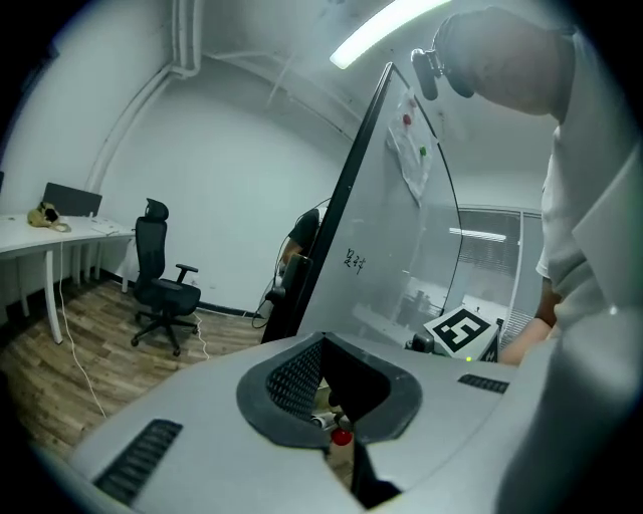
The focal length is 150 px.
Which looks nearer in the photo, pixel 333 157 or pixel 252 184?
pixel 252 184

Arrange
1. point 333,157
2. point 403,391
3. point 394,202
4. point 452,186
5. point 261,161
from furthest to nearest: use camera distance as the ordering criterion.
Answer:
point 333,157 > point 261,161 > point 452,186 > point 394,202 > point 403,391

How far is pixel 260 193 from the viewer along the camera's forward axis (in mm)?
1838

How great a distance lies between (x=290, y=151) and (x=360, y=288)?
93.56 inches

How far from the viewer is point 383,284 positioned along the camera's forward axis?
1.015 feet

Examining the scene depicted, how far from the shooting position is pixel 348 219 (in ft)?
0.71

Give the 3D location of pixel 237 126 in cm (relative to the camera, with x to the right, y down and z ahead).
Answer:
(-109.1, -170.9, 145.0)

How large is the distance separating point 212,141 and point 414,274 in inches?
93.76

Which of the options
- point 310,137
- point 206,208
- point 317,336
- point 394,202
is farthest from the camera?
point 310,137

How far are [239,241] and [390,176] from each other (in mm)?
1968

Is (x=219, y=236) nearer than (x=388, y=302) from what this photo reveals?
No

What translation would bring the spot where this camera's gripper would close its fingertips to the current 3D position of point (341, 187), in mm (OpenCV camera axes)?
(19, -153, 90)

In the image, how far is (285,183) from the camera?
1.99 meters

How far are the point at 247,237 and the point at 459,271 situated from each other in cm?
261.0

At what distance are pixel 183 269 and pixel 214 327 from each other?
777 mm

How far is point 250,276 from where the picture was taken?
1.99 meters

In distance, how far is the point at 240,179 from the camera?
1658 mm

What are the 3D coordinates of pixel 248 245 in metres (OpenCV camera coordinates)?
(-0.969, -0.171, 1.893)

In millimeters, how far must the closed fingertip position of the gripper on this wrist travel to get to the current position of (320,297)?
107

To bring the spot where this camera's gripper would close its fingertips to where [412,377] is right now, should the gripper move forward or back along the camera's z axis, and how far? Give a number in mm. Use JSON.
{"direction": "back", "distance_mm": 63}

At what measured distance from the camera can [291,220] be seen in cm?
215.3

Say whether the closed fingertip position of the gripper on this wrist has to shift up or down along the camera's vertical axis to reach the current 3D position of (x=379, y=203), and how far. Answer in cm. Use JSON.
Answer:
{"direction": "up", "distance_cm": 15.2}

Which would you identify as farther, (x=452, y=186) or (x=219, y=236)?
(x=219, y=236)

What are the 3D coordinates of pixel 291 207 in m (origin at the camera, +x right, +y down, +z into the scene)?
(-0.434, -0.742, 2.112)

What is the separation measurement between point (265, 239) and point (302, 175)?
1109 millimetres

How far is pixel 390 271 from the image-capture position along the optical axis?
12.45 inches

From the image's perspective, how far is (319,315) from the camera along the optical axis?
0.733 ft
